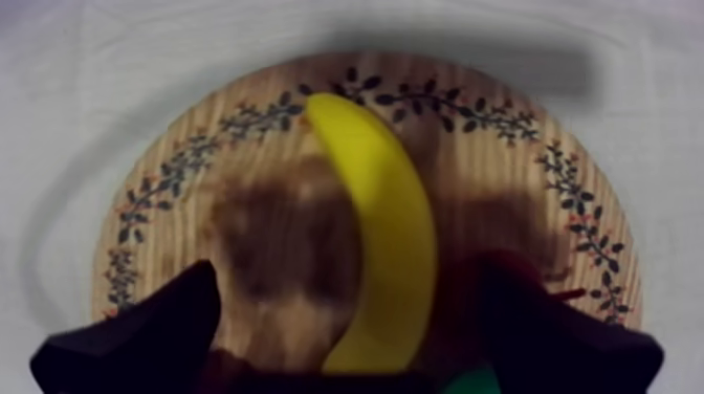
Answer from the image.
**depth of point <219, 215>
I need it in mm. Just the number.**
189

**camera to point <73, 77> distance pls
I need it in mm. Just the number.**
189

**Range to point <546, 42> in mm? Just the number.**
181

